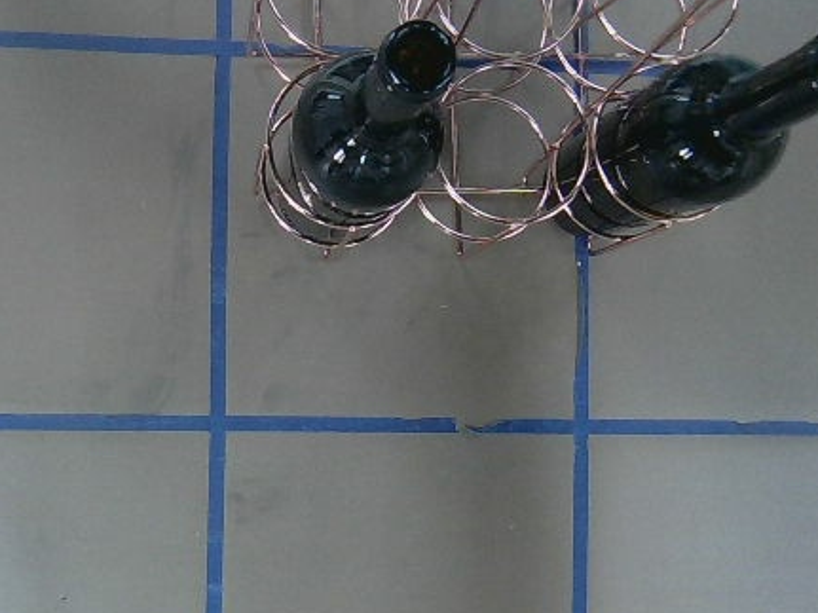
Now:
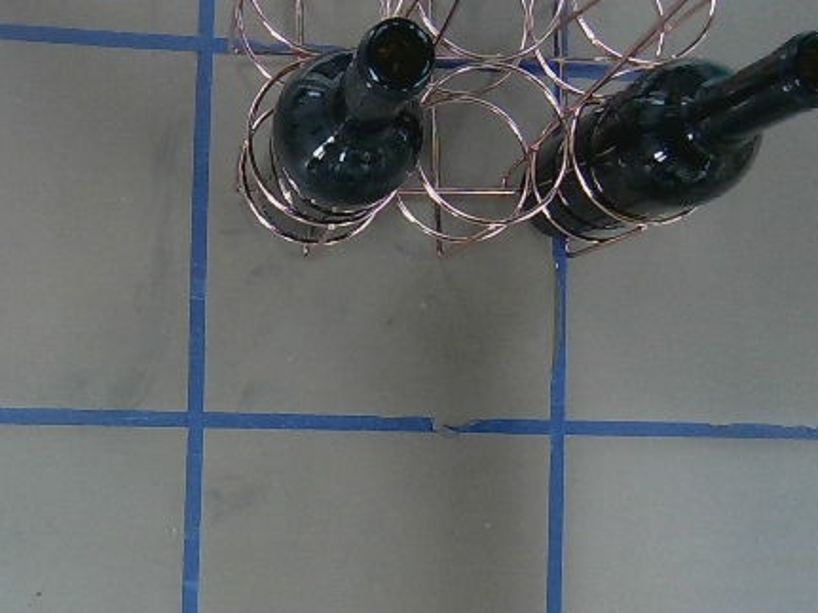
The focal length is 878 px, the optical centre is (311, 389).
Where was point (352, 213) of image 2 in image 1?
[372, 215]
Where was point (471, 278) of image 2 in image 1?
[493, 277]
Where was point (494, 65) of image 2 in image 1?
[514, 63]
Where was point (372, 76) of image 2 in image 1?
[393, 79]
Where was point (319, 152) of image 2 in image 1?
[339, 155]
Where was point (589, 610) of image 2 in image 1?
[615, 610]
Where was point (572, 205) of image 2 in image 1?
[595, 203]
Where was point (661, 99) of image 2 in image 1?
[686, 96]
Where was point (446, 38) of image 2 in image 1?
[467, 38]
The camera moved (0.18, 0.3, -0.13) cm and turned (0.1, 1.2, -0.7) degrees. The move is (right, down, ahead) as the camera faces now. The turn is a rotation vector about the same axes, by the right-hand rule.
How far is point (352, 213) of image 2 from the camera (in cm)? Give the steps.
Same point in image 1: (372, 215)
Lens distortion: small
Without the rotation = (372, 215) rotated by (-0.1, -1.2, 0.7) degrees = (356, 217)
Disparity in x = 356 − 352 = 4 px, too small to triangulate
Estimated depth ≈ 44.8 cm
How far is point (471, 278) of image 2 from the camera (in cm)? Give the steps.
Same point in image 1: (493, 277)
Lens distortion: small
Without the rotation = (493, 277) rotated by (-0.1, -1.2, 0.7) degrees = (475, 281)
Disparity in x = 475 − 471 = 4 px, too small to triangulate
Estimated depth ≈ 57.2 cm
